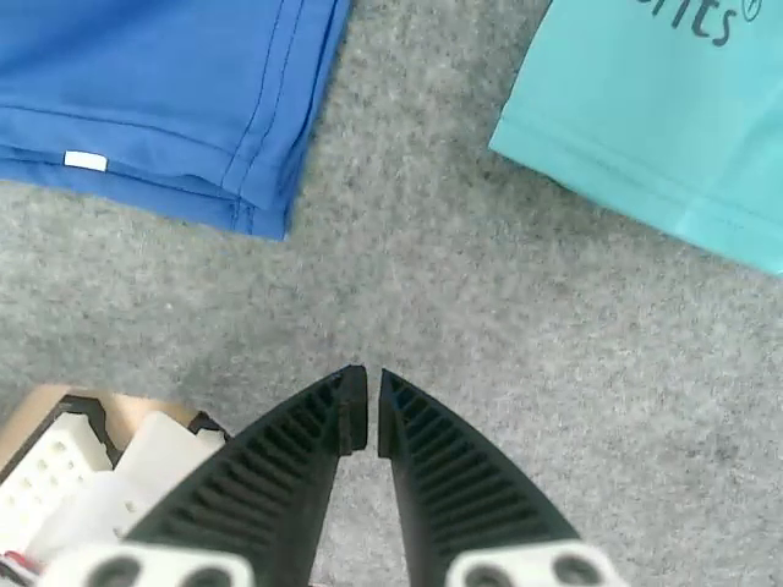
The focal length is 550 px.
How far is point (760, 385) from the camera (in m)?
0.28
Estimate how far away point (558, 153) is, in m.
0.19
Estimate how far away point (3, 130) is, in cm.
19.5
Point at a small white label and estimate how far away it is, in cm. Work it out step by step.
Pixel: (85, 160)
Opposite edges: (64, 157), (108, 164)
Apparent size = sqrt((108 - 64)**2 + (164 - 157)**2) = 45 px
Actual size ~ 1.6 cm
Distance from the camera = focal length * actual size / apparent size = 550 * 1.6 / 45 = 19.6 cm
